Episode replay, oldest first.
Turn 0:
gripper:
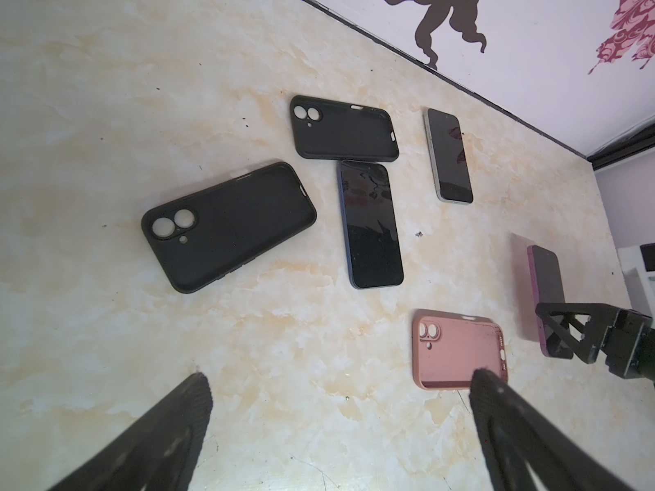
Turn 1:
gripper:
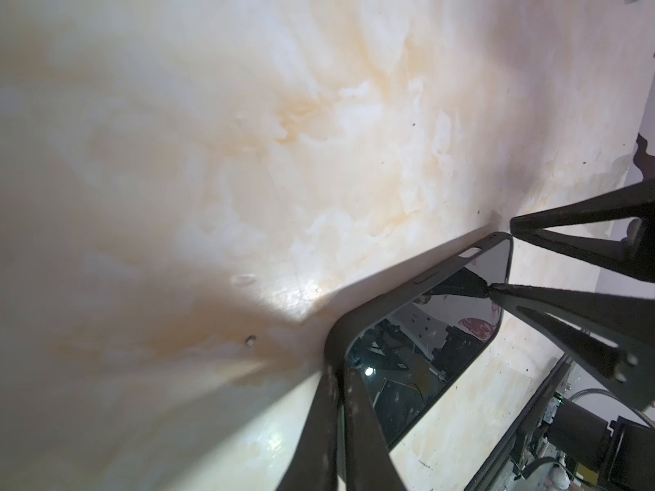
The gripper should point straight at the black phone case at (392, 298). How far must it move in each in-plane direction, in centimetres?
Just 2.3cm to the right and 1.4cm up.
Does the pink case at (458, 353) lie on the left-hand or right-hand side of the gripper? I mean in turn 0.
Right, no doubt.
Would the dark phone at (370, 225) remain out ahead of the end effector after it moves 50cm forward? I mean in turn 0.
no
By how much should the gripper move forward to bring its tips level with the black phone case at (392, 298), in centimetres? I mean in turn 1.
Roughly 2.9cm ahead of the tips.
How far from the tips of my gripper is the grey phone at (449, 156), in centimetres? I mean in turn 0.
40.9cm from the fingertips.
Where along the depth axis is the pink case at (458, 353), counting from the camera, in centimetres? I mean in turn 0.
It's roughly 34.2cm from the lens.
